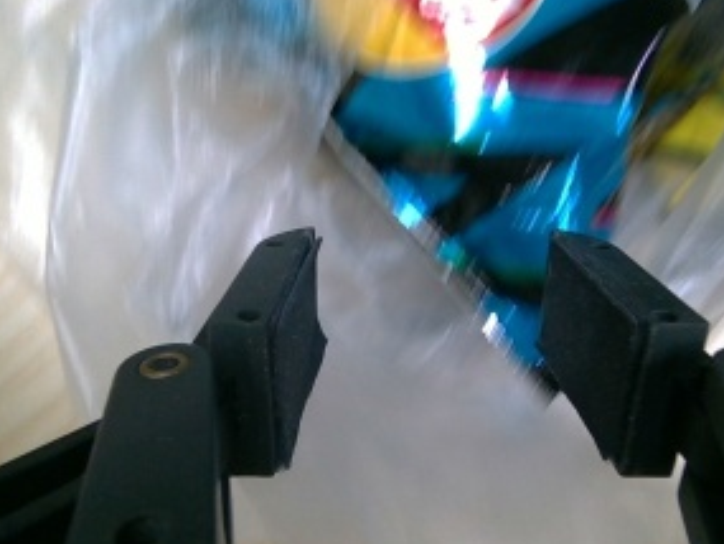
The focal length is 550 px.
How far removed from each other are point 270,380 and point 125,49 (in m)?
0.160

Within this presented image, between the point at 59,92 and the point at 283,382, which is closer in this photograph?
the point at 283,382

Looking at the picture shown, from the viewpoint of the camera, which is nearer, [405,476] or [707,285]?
[405,476]

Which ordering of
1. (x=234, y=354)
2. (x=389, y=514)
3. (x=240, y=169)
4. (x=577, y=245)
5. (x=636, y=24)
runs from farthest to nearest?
(x=240, y=169), (x=389, y=514), (x=636, y=24), (x=577, y=245), (x=234, y=354)

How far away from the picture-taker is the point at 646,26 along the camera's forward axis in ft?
0.437

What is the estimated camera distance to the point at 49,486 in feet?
0.231

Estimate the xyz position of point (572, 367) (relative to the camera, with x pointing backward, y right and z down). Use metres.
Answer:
(-0.095, 0.037, 0.017)

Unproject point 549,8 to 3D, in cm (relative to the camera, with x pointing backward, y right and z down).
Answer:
(-13.3, 4.6, -6.5)

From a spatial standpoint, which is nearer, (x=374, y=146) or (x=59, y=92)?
(x=374, y=146)

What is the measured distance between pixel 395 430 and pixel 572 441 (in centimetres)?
5.7

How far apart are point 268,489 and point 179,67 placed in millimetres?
140

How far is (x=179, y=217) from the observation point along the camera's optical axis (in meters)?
0.178

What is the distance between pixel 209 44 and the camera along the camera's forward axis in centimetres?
19.0

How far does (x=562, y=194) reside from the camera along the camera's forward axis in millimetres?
145

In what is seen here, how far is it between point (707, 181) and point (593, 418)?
0.144 m

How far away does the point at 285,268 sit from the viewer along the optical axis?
0.094 m

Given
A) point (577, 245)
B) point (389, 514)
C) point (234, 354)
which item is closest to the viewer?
point (234, 354)

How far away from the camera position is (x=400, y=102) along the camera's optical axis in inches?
5.68

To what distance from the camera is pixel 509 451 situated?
16.8cm

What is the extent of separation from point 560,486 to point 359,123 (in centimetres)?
12.4

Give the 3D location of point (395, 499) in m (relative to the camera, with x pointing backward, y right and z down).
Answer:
(-0.163, 0.010, 0.067)

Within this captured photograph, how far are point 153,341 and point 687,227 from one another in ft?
0.601

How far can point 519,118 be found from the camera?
14.1cm
